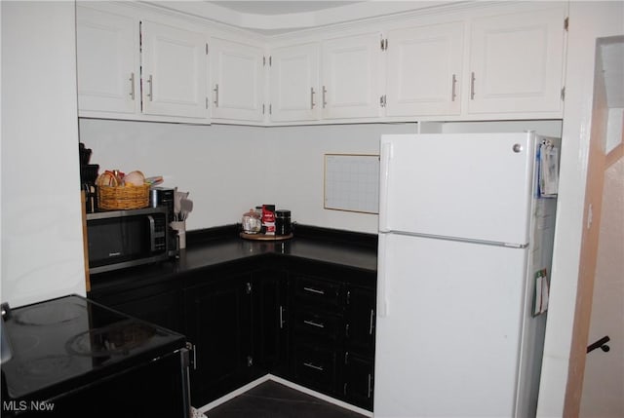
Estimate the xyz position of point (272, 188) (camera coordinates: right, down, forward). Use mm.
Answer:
(-315, -163, 3943)

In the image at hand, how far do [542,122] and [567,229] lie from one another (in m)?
0.75

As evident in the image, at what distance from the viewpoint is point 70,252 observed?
6.99 ft

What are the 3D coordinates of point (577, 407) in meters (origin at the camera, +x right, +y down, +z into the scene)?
(1.48, 1.11, 2.75)

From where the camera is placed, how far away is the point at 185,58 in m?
2.97

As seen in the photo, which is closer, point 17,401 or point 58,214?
point 17,401

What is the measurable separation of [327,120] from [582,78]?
1494 millimetres

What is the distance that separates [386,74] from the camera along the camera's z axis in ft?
9.64

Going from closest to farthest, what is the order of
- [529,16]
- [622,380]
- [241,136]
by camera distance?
[529,16], [622,380], [241,136]

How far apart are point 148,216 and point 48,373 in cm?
138

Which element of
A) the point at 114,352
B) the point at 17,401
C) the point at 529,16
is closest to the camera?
the point at 17,401

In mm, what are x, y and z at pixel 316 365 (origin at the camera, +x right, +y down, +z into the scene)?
(27, 983, 3098)

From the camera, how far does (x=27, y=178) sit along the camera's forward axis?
6.38 feet

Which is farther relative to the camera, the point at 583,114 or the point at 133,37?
the point at 133,37

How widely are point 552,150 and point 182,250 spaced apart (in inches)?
86.8

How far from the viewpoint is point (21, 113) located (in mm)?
1909

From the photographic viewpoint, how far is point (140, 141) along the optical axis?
312 cm

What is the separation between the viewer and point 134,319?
1901mm

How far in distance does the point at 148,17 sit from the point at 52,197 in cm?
126

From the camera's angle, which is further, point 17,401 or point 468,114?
point 468,114

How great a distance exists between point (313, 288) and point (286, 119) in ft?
3.92

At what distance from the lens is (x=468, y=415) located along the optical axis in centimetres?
236

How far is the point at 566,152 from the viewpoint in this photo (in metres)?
2.31
